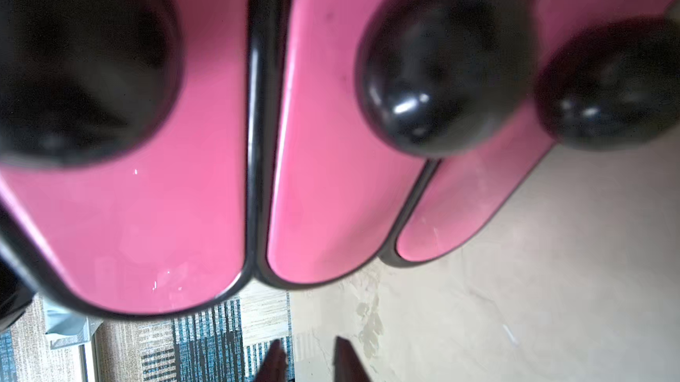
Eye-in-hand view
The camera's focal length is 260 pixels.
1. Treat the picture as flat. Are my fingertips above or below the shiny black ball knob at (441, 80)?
Below
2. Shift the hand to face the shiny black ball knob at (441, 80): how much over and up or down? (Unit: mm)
Right by 22 millimetres, up by 86 millimetres
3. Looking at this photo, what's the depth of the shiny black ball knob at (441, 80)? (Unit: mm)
45 millimetres
